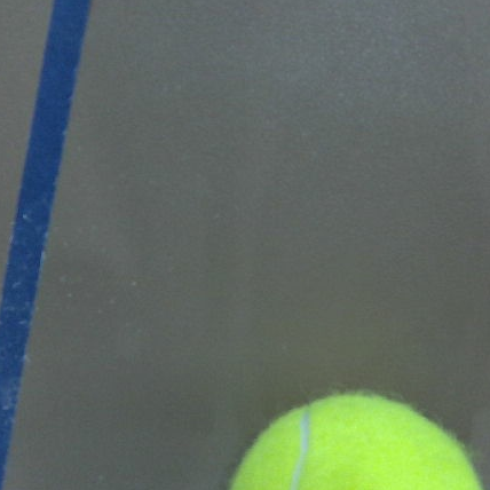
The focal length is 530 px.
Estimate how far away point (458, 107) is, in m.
0.158
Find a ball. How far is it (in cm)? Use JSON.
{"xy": [357, 456], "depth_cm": 12.7}
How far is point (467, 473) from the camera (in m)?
0.133
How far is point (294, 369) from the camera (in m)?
0.166
